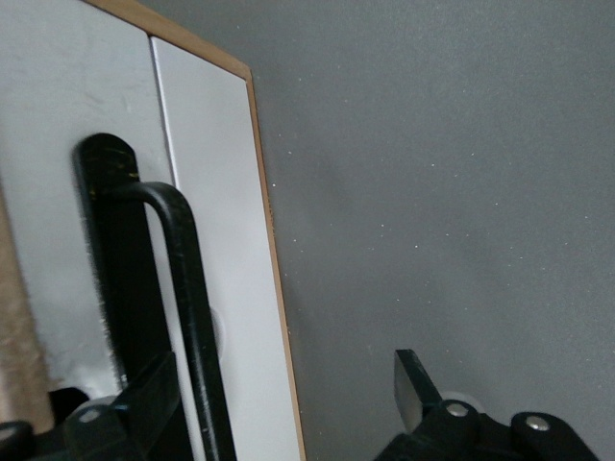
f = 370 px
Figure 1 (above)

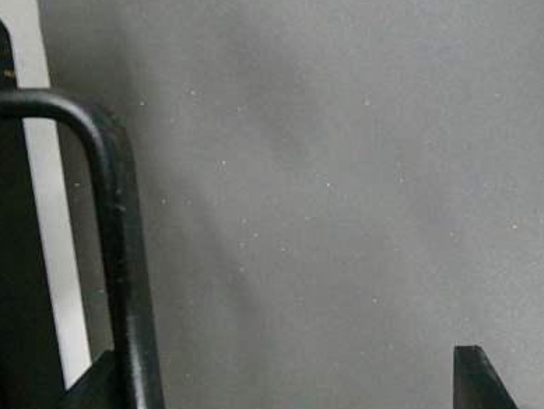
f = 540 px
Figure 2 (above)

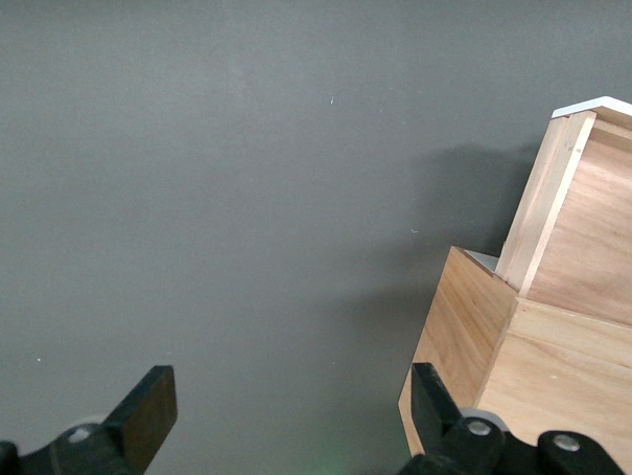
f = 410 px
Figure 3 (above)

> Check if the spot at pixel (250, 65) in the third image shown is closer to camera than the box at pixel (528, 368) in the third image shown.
No
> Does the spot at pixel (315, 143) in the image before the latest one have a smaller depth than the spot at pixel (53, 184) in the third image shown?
Yes
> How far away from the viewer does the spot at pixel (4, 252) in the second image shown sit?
15.9 cm
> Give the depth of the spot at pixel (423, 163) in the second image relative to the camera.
26.7 cm
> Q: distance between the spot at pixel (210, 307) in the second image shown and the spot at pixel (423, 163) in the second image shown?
13.6 cm
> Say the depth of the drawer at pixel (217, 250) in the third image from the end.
21.7 cm
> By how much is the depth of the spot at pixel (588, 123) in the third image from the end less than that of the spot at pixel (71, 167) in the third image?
32.2 cm
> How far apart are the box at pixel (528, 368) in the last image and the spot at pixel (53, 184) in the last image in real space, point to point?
61.9 cm
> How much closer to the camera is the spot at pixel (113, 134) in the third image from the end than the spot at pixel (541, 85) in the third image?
35.4 cm
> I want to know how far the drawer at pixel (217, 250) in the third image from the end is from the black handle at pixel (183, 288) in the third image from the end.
7.6 cm
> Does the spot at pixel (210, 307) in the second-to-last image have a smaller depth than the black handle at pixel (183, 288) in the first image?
No
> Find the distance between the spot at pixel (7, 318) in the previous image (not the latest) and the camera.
16.0 cm
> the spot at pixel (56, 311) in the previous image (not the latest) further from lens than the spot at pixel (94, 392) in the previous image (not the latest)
Yes
